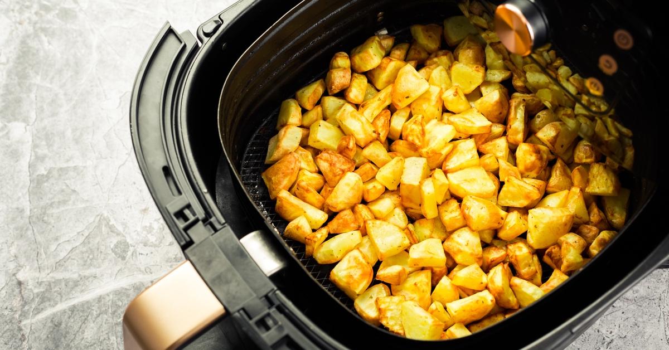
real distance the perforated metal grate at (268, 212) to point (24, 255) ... 9 inches
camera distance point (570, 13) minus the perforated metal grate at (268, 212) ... -4 inches
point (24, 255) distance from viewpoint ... 26 inches
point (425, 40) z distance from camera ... 23 inches
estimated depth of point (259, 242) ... 19 inches
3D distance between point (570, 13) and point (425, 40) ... 6 inches
